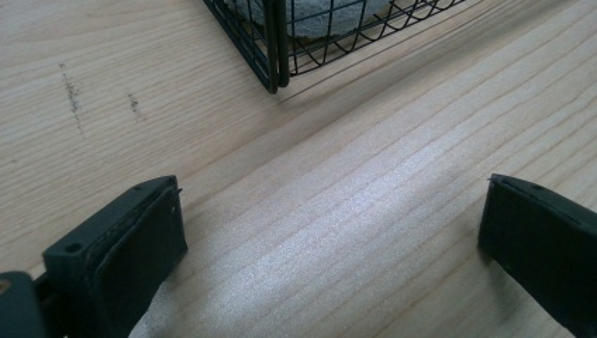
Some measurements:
Is the surface at 404,280 or is the surface at 394,100 the farther one from the camera?
(A) the surface at 394,100
(B) the surface at 404,280
Answer:
A
Which is further into the scene, the surface at 530,111 or the surface at 221,38?
(A) the surface at 530,111
(B) the surface at 221,38
Answer:
B
The surface at 458,102: less than 6.4 centimetres from camera?
(A) Yes
(B) No
Answer:
B
Find the depth of the surface at 469,240.
(A) 19.8 centimetres
(B) 80.4 centimetres
(C) 9.8 centimetres
(D) 39.9 centimetres
Answer:
C
Report the depth value at the surface at 186,241.
(A) 5.0 centimetres
(B) 19.1 centimetres
(C) 9.8 centimetres
Answer:
C
How far apart, point to point, are the surface at 404,280 and the surface at 469,240?
Answer:
2.6 centimetres
